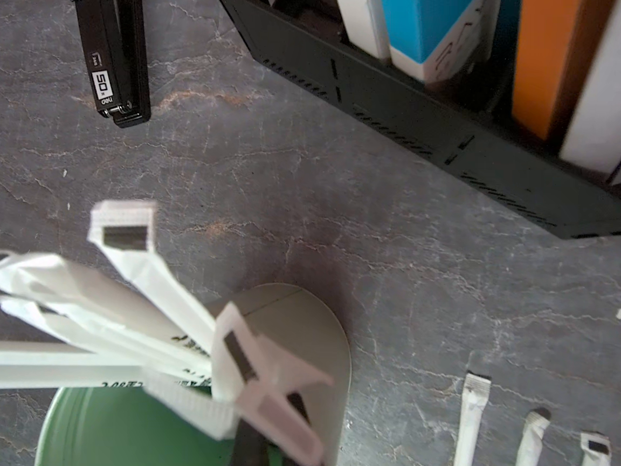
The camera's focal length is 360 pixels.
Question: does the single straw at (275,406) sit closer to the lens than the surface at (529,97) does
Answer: yes

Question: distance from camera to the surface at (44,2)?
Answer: 32.0 centimeters

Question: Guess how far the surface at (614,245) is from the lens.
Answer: 24.4 centimeters

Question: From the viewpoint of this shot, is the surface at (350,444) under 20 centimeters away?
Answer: no

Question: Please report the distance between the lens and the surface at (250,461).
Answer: 7.3 centimeters

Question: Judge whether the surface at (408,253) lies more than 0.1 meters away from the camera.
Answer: yes

